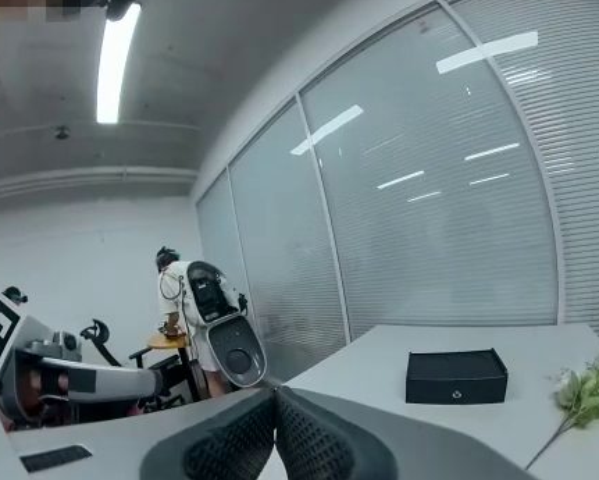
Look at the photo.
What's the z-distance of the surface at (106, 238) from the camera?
2.24 meters
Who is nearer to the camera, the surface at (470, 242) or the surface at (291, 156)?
the surface at (470, 242)
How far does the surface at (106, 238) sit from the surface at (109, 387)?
3.26 meters
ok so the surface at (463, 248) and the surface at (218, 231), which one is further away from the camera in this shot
the surface at (218, 231)
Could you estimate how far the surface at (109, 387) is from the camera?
0.10 meters
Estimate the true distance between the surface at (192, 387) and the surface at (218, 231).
1.82 meters
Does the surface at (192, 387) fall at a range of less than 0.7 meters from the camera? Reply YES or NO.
NO
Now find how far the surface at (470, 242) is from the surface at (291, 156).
1.30 meters
